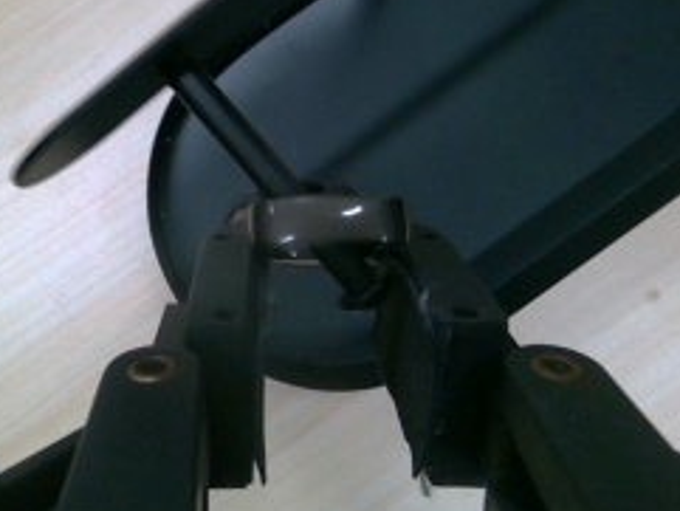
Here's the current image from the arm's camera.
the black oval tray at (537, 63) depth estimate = 27cm
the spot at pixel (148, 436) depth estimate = 6cm
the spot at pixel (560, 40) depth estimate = 27cm
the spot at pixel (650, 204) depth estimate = 28cm
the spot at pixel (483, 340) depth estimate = 8cm
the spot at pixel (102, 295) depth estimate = 25cm
